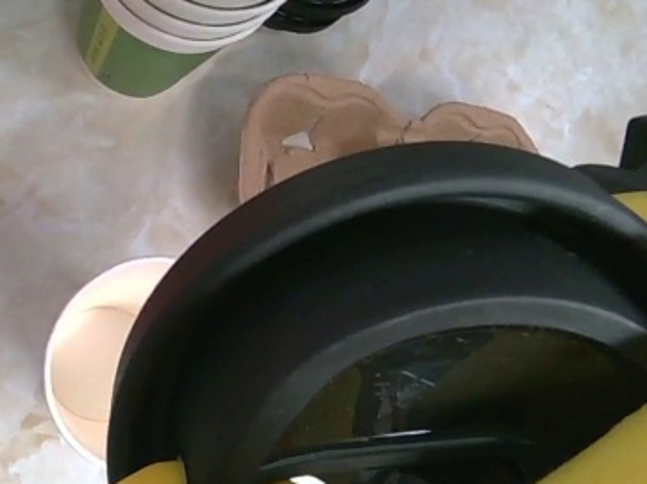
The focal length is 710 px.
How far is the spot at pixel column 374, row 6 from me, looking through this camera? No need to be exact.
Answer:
50 centimeters
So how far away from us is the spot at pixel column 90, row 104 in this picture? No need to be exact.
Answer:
39 centimeters
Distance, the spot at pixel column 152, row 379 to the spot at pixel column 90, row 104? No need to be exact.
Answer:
33 centimeters
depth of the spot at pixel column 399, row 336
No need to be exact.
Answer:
8 centimeters
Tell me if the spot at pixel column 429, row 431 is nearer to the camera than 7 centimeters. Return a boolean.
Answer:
false
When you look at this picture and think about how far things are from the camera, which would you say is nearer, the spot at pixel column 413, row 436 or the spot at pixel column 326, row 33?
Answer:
the spot at pixel column 413, row 436
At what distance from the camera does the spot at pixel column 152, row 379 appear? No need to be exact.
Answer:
9 centimeters
